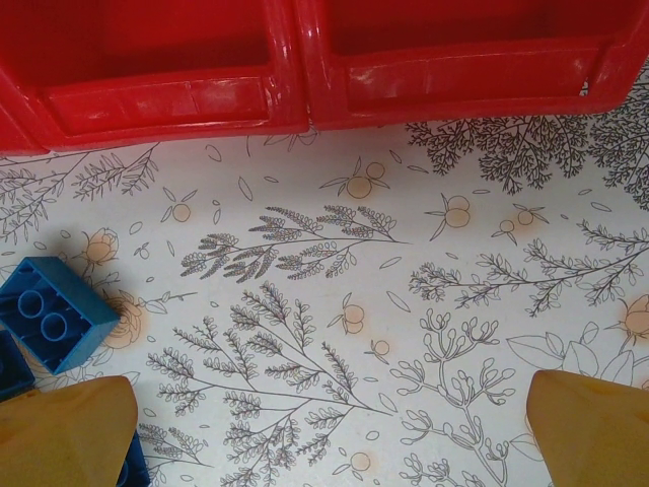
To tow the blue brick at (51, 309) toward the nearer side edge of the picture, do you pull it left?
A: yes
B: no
A: yes
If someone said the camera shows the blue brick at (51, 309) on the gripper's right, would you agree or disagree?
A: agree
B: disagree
B: disagree
